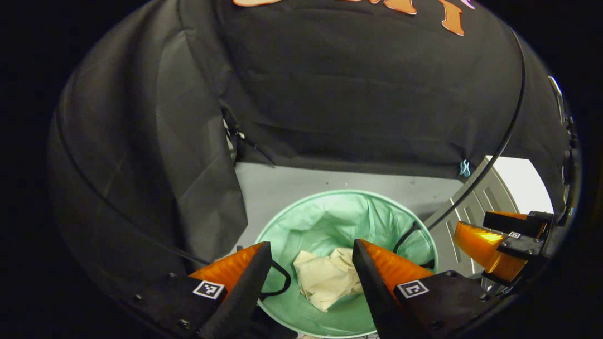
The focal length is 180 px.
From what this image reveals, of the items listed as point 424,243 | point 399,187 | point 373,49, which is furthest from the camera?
point 399,187

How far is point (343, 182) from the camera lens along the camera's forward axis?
1.004 meters

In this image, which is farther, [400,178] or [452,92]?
[400,178]

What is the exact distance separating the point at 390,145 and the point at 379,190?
0.997ft

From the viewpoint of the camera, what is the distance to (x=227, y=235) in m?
0.740

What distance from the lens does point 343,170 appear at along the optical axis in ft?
3.464

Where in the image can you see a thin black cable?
(509, 133)

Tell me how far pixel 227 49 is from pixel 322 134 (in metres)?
0.717

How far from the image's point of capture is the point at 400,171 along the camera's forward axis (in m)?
1.005

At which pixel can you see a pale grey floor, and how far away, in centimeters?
(288, 185), 98.0 centimeters

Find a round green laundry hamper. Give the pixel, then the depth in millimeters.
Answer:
(311, 218), 405 millimeters

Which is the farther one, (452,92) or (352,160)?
(352,160)

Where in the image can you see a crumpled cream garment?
(326,279)

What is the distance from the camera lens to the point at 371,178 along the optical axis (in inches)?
40.02

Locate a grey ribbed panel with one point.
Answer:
(464, 216)

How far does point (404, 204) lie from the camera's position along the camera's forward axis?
885mm

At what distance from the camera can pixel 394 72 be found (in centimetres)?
64.6

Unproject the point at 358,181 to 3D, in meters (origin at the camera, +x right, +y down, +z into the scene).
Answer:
(0.336, 0.080, 1.005)

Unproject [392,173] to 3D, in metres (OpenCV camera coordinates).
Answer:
(0.566, 0.027, 1.012)

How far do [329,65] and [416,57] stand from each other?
42.2cm

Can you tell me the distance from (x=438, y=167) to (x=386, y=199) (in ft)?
3.062

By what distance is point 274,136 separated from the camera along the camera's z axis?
1025mm
